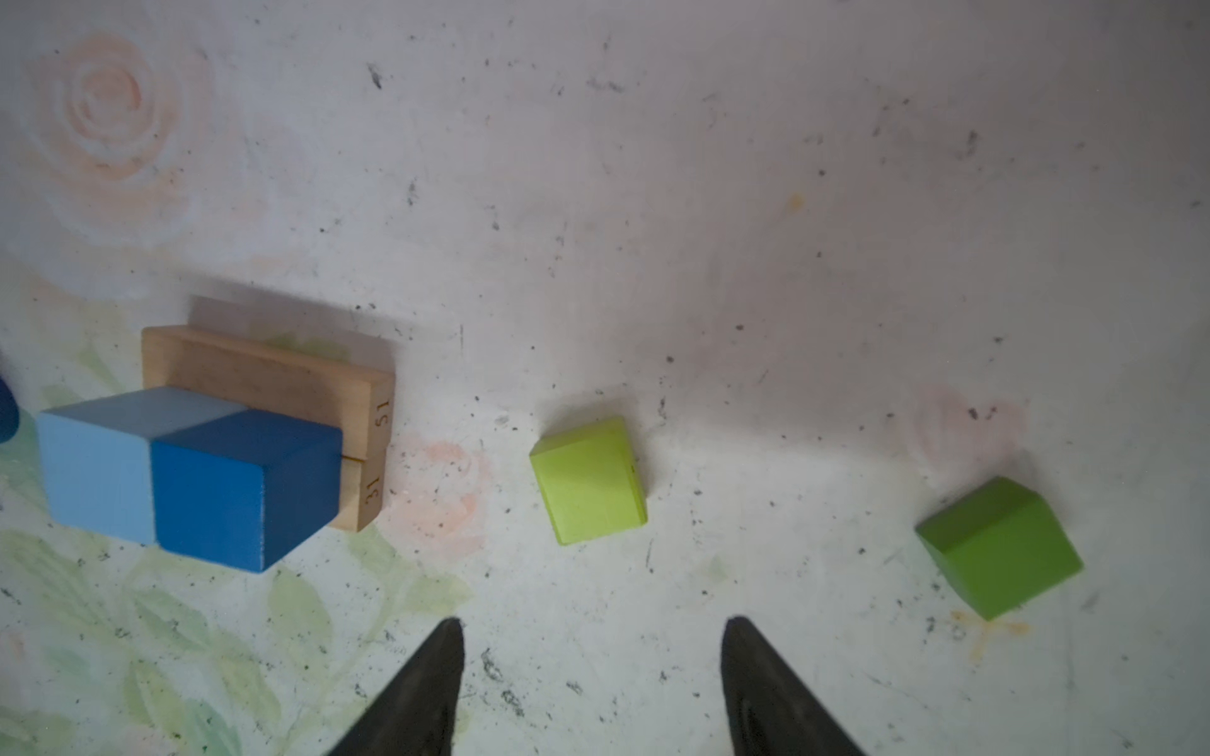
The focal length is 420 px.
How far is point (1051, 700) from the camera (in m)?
0.151
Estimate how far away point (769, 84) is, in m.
0.116
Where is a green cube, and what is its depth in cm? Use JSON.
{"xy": [997, 544], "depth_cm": 12.5}
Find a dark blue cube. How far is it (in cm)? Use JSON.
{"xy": [246, 474], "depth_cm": 10.7}
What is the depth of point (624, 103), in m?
0.120
